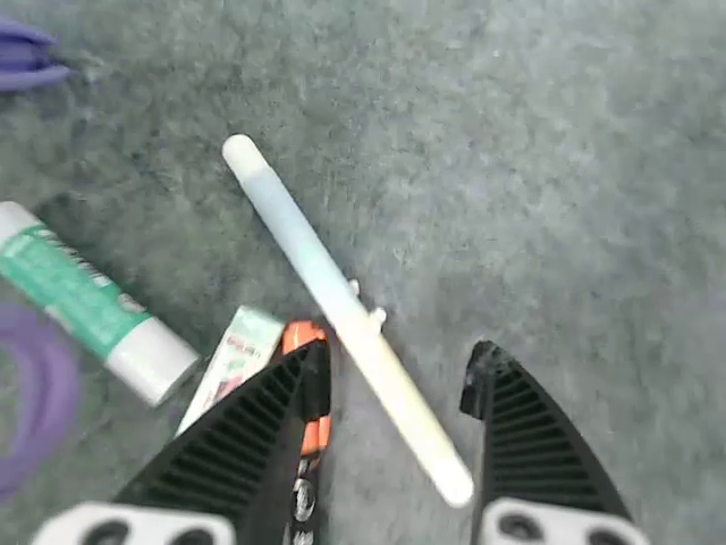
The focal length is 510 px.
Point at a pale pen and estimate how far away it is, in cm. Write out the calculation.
Position in the image: (335, 301)
Endpoints: (233, 135), (469, 500)
Size in the image = sqrt((469 - 233)^2 + (500 - 135)^2) = 435 px
Real size: about 15.0 cm
Depth = focal length * real size / size in the image = 510 * 15.0 / 435 = 17.6 cm
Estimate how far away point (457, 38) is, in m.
0.19
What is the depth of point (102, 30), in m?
0.19
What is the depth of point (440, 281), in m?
0.18
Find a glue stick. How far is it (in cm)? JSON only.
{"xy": [79, 307], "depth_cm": 16.3}
